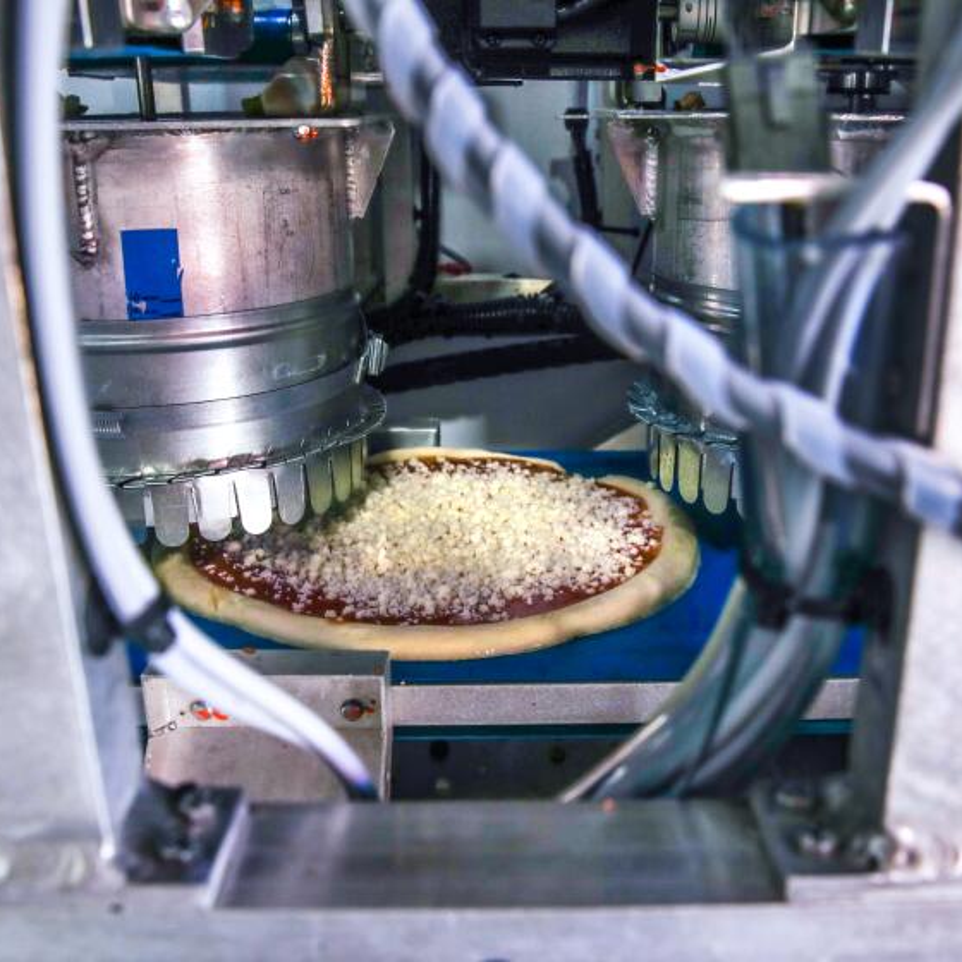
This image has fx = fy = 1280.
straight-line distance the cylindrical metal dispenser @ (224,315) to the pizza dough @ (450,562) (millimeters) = 187
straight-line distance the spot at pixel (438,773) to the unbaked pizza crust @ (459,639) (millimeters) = 69
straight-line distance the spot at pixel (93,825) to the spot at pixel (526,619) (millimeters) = 332
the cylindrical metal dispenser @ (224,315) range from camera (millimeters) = 677
